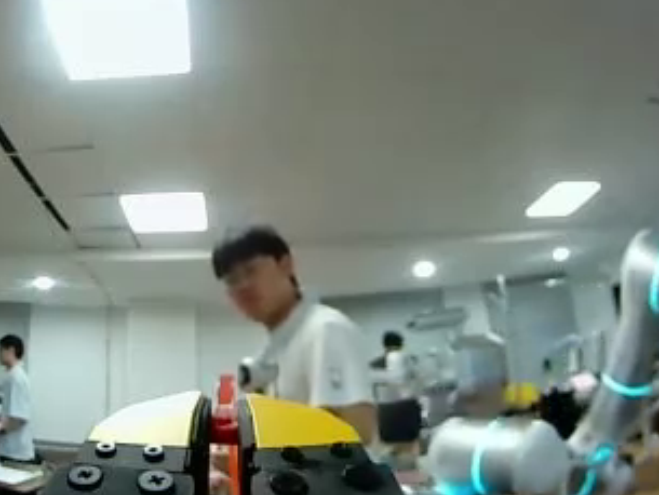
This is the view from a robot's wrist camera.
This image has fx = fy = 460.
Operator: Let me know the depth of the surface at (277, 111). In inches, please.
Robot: 93.5
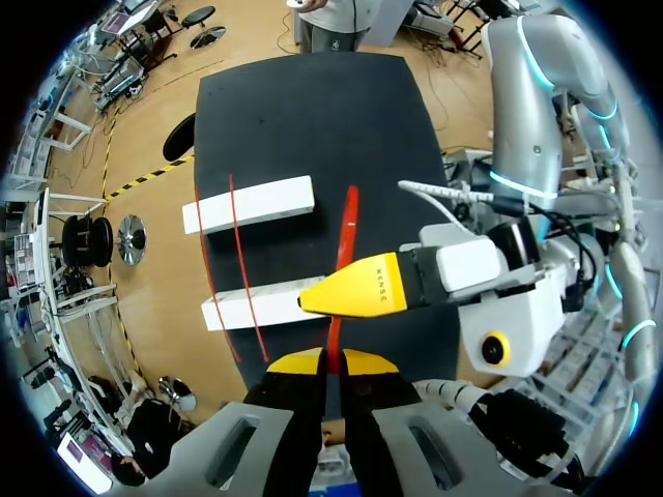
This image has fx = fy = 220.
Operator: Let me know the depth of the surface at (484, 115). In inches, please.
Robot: 56.5
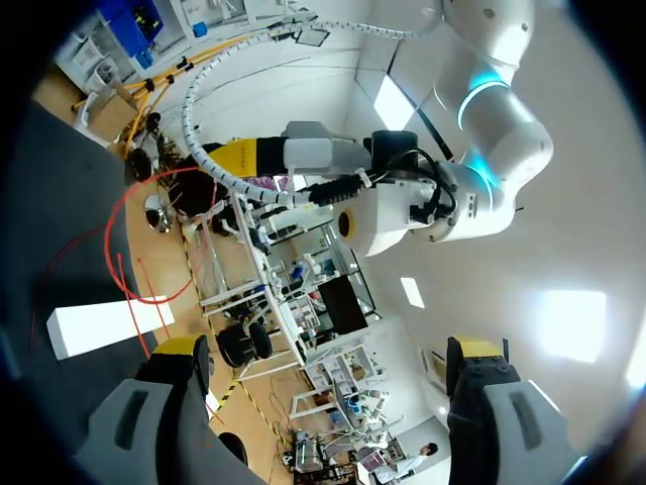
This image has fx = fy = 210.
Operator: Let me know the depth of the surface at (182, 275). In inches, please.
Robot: 64.6
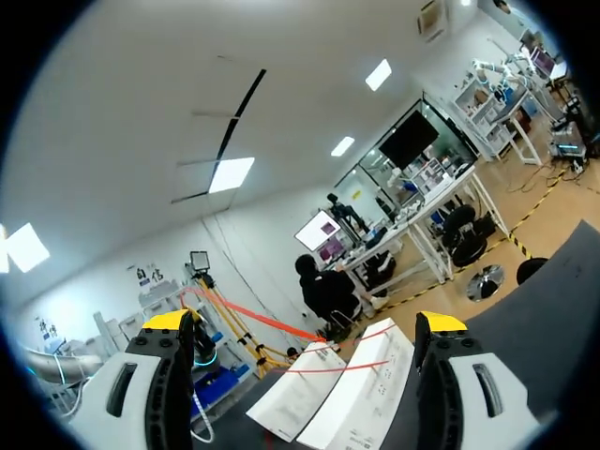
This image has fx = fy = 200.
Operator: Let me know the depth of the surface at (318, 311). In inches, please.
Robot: 69.1
